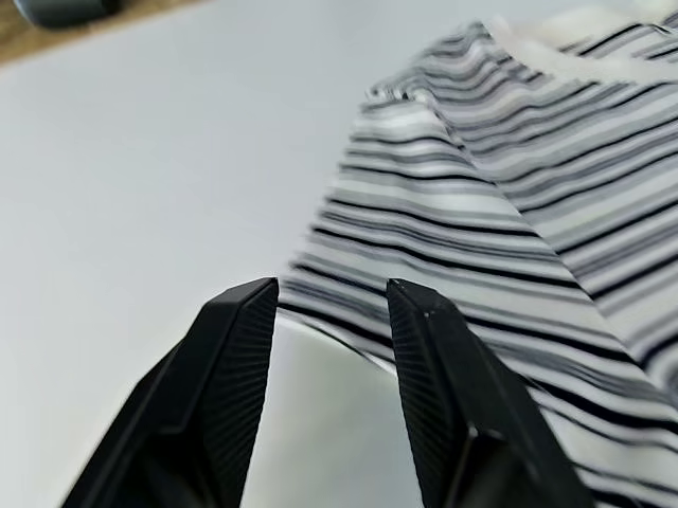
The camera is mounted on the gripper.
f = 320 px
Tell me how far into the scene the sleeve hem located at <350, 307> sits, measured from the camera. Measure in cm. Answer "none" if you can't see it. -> about 12.5 cm
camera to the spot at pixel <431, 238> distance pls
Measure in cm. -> about 14.5 cm
